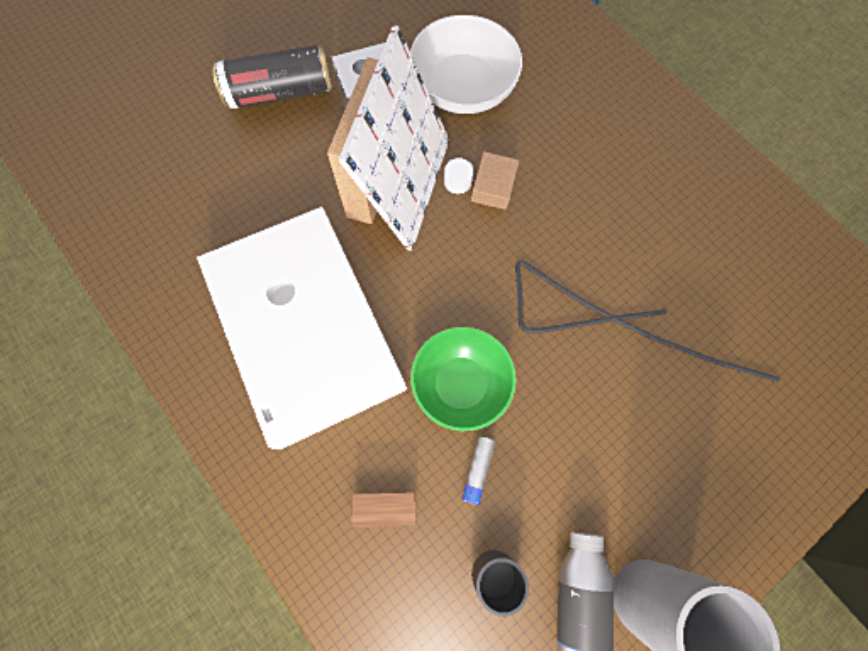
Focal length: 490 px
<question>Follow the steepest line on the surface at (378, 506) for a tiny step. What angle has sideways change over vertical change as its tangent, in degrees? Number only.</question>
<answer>90</answer>
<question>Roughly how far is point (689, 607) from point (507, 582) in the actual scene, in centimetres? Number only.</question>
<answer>17</answer>
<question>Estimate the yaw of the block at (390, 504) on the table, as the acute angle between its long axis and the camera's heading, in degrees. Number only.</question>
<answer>84</answer>
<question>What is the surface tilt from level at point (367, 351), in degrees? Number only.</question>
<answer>0</answer>
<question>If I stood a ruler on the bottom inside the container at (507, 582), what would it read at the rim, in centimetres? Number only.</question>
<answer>5</answer>
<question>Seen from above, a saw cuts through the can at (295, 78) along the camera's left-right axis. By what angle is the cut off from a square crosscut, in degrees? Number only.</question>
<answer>73</answer>
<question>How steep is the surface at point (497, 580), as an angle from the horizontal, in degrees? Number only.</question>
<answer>0</answer>
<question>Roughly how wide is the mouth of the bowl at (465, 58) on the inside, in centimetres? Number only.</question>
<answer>13</answer>
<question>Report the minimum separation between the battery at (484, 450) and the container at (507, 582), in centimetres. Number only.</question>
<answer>4</answer>
